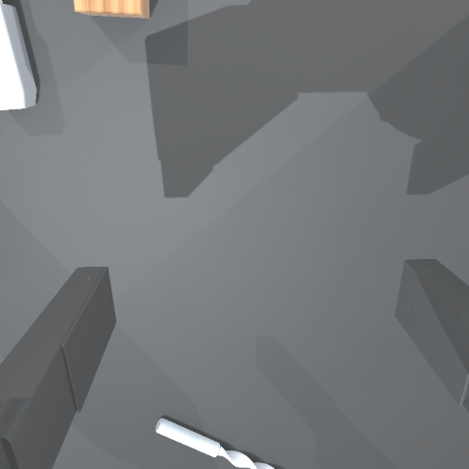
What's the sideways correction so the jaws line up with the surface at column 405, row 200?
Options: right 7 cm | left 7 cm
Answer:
right 7 cm
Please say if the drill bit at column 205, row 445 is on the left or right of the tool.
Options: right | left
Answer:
left
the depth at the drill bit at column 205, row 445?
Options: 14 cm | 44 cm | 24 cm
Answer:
24 cm
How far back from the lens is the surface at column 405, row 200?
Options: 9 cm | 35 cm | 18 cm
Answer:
18 cm
